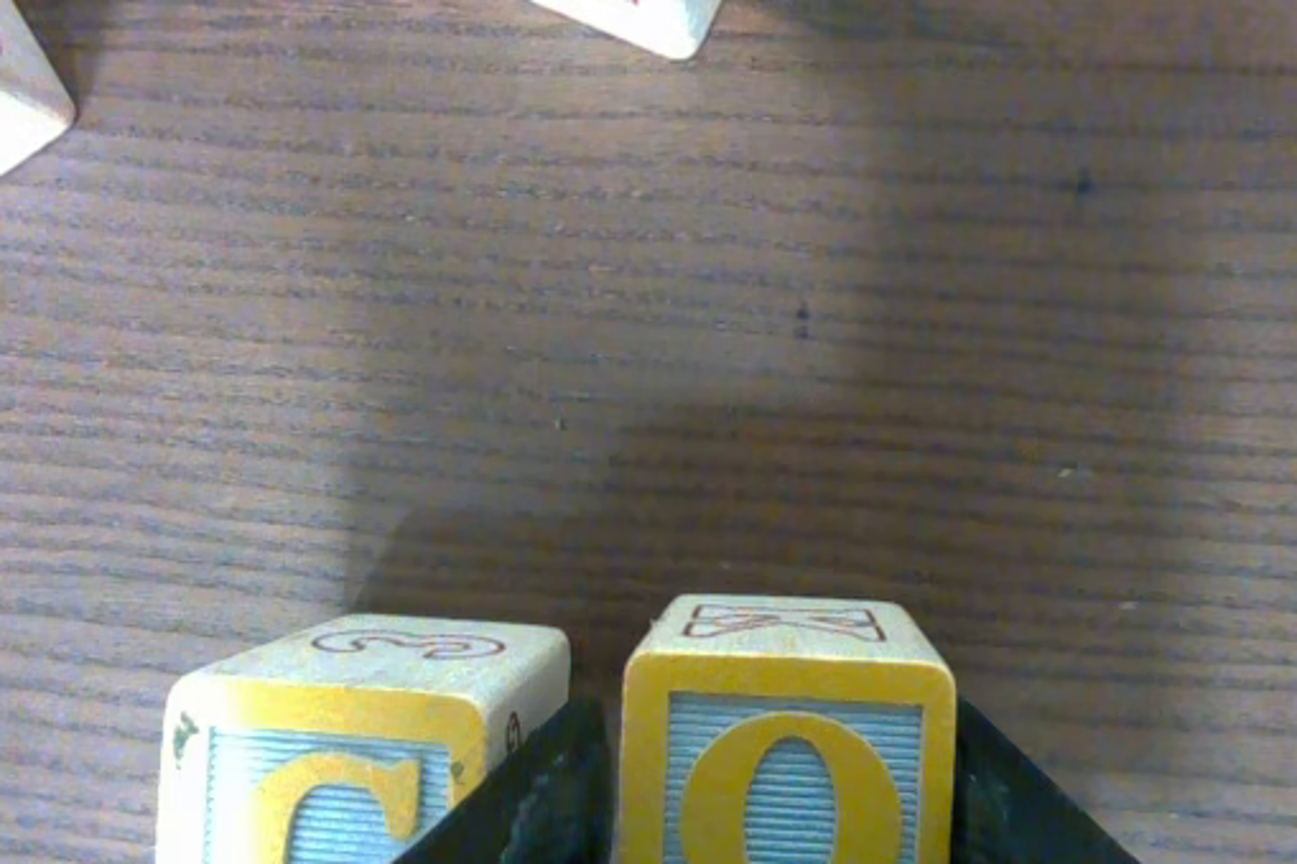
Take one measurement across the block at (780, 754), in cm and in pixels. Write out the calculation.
Real span ≈ 2.9 cm
Edge pixels: (623, 754), (954, 754)
Span in pixels = 954 - 623 = 331 px
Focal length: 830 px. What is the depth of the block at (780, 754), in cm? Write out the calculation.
Distance = focal length × real span / span in pixels = 830 × 2.9 / 331 = 7.3 cm
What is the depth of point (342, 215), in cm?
10.5
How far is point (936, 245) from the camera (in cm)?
10.3
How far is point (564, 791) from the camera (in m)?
0.079
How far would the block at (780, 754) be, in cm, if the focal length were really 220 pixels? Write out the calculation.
Distance = focal length × real span / span in pixels = 220 × 2.9 / 331 = 1.9 cm
